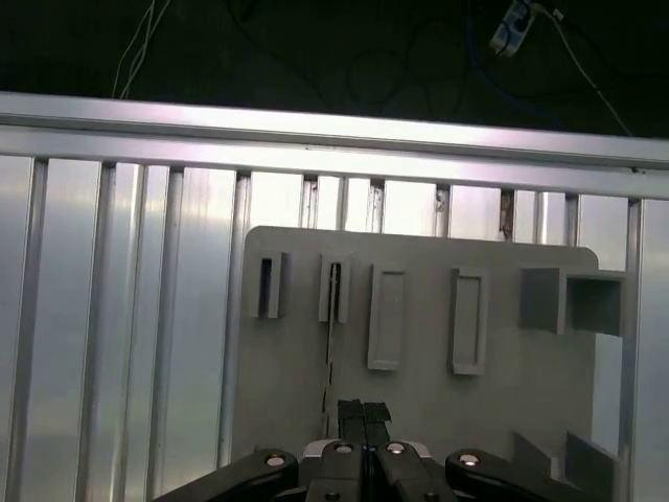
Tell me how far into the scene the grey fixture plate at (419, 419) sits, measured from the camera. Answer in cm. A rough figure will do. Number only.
24
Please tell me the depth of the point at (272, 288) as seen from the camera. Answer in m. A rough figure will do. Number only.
0.21
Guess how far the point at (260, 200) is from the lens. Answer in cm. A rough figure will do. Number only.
25
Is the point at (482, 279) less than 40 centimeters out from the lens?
Yes
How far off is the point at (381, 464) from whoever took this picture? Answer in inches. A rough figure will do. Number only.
4
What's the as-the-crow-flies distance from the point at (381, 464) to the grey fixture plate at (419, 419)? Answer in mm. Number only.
139
